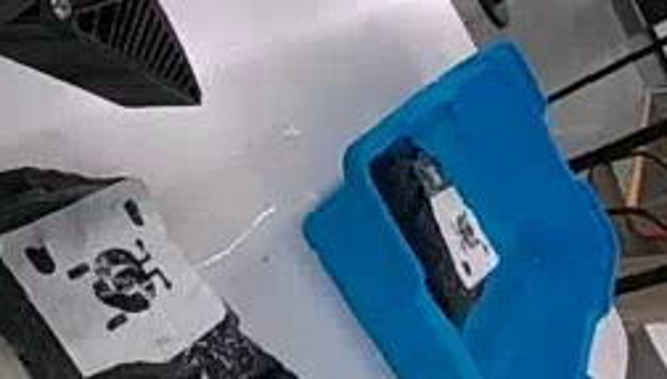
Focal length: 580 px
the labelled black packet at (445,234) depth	14.9 inches
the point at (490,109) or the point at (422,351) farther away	The point at (490,109)
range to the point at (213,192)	12.2 inches
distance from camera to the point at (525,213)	22.0 inches
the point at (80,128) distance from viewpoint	10.6 inches
